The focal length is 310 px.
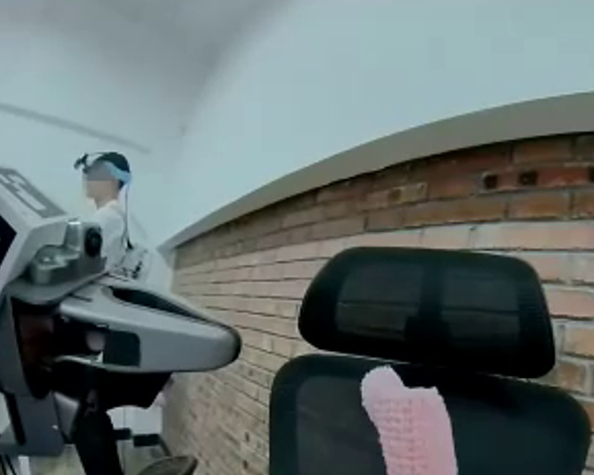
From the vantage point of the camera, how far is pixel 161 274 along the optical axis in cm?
247.8

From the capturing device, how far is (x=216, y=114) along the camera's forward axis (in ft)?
5.89

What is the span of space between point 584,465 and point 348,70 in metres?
0.99

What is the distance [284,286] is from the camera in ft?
3.48

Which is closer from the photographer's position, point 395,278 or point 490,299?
point 490,299

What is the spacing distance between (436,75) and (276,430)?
716 millimetres

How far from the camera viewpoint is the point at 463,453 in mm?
343

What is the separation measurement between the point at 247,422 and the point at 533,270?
1.13 m

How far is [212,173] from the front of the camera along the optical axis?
1.54 meters

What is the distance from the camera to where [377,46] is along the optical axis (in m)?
0.74

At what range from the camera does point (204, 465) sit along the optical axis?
4.682 feet

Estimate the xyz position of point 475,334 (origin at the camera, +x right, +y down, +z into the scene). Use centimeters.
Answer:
(22.5, 11.8, 34.0)

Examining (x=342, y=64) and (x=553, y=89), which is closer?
(x=553, y=89)

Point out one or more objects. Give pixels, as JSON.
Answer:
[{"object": "chair", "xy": [426, 364]}]

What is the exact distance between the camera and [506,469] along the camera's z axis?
0.938 feet

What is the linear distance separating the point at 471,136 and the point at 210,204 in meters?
1.15

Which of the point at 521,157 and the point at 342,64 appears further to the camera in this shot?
the point at 342,64

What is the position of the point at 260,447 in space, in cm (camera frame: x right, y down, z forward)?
(-18.3, 71.1, 98.6)
